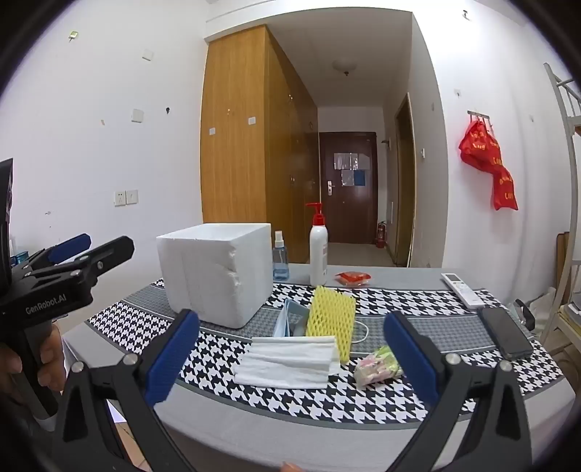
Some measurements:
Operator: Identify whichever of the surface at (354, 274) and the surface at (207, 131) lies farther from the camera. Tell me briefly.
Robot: The surface at (207, 131), by depth.
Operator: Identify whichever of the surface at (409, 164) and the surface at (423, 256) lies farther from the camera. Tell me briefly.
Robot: The surface at (409, 164), by depth.
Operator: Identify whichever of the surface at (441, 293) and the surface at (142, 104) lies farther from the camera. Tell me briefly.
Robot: The surface at (142, 104), by depth.
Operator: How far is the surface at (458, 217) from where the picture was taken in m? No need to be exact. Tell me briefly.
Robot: 1.14 m, roughly.
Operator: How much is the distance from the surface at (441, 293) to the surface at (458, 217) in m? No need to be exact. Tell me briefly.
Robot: Estimated: 1.06 m.
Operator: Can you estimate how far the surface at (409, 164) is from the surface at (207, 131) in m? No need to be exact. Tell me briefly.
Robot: approx 2.36 m
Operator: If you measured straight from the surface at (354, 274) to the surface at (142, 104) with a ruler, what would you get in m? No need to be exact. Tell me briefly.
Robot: Approximately 1.56 m.
